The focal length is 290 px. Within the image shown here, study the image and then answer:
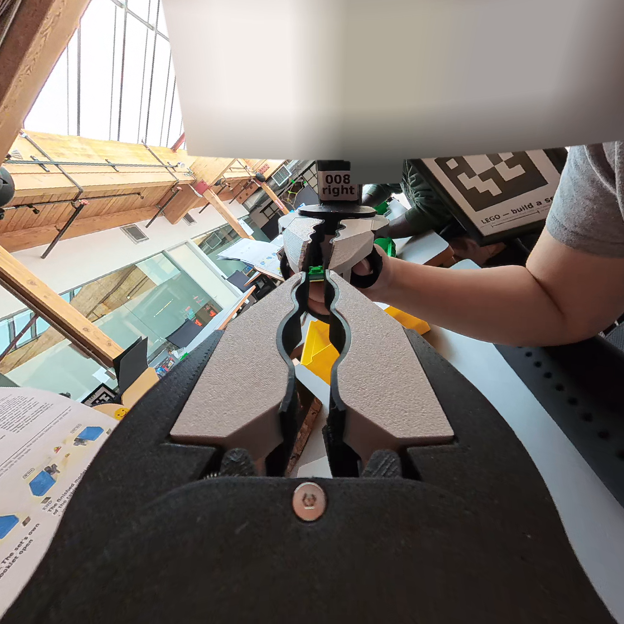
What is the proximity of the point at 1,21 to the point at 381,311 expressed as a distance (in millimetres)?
3079

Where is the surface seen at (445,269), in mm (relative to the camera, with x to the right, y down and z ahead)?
(166, -55, 351)

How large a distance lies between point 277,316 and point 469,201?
0.68m

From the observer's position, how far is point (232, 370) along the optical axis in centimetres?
8.2

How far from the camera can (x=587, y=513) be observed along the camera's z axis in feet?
0.84

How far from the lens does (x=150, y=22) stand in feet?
15.54

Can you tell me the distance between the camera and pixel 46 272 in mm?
4233

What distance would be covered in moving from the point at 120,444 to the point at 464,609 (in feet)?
0.23

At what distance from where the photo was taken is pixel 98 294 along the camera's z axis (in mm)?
4770

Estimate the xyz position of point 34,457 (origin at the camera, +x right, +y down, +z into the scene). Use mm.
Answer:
(-388, 202, 425)

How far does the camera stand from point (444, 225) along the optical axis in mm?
959

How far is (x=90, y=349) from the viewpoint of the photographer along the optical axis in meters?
2.91

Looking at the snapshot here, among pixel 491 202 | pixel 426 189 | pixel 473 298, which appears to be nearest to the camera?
pixel 473 298

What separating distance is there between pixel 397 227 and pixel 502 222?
1.592ft

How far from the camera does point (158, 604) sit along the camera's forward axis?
42 millimetres

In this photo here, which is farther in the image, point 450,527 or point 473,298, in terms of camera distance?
point 473,298

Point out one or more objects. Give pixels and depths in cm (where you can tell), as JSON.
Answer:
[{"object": "yellow tray", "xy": [318, 351]}, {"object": "black perforated mat", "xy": [588, 403], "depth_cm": 29.4}, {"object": "marker board", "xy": [495, 187], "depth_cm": 55.3}, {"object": "white table", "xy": [495, 385], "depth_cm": 40.6}]

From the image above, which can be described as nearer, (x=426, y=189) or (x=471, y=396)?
(x=471, y=396)
